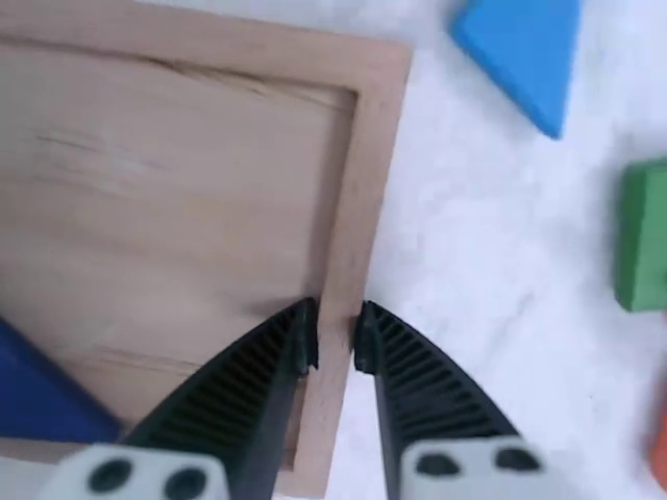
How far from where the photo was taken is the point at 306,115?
101mm

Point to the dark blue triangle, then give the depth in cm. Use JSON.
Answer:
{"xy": [43, 400], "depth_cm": 12.2}

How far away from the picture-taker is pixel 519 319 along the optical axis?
119mm

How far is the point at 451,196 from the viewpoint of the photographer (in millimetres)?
108

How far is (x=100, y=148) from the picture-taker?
0.10 metres

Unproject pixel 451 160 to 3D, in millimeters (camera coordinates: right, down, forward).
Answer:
(24, -20, 105)

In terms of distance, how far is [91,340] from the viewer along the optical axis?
12.2 centimetres

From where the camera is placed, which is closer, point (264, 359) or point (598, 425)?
point (264, 359)

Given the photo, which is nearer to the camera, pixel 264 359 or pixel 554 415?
pixel 264 359

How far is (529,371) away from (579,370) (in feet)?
0.04

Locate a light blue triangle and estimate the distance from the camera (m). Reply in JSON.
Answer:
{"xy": [521, 47], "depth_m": 0.090}

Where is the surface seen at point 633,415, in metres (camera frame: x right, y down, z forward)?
(0.079, 0.045, 0.129)

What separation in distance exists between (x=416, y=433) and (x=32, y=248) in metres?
0.10

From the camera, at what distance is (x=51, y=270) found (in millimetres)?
115

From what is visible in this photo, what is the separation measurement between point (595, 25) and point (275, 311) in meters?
0.09

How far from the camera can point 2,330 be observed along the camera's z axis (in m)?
0.12

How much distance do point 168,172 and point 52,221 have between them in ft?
0.10

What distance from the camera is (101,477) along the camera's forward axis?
2.81 inches
